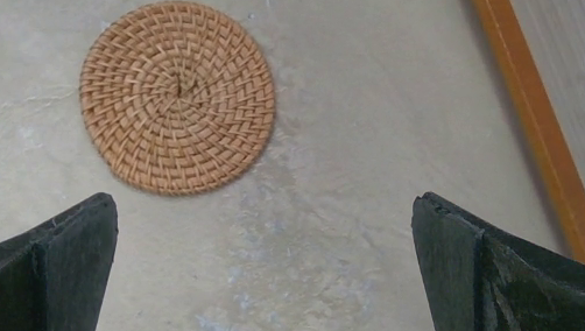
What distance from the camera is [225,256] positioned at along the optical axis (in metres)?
0.255

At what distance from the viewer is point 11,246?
99mm

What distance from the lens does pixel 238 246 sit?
25.7 cm

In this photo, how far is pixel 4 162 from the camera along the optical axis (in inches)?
9.16

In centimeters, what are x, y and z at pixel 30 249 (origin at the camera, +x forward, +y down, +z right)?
(9.6, 1.6, -5.1)

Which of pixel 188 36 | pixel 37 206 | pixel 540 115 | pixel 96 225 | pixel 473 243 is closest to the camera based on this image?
pixel 473 243

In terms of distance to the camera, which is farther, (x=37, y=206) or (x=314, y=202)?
(x=314, y=202)

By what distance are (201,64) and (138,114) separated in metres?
0.041

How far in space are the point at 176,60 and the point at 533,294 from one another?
0.689 feet

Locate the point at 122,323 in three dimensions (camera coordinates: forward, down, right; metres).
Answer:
(0.240, 0.075, -0.082)

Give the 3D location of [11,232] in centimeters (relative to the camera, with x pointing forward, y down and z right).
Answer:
(23.1, 3.1, -13.2)

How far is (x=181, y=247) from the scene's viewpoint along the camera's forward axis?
0.821ft

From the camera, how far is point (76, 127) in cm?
24.3

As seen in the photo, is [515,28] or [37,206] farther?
[515,28]

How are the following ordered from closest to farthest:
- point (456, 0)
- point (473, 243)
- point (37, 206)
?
point (473, 243) < point (37, 206) < point (456, 0)

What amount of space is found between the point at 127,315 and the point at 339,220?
0.383 ft

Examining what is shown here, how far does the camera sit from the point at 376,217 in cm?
27.8

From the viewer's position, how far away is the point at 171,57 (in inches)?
9.97

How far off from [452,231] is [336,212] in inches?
6.04

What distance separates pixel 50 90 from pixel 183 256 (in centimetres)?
10.5

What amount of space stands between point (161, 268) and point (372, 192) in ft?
0.387

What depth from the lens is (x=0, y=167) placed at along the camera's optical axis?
23.2 cm

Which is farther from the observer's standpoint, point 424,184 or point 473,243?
point 424,184
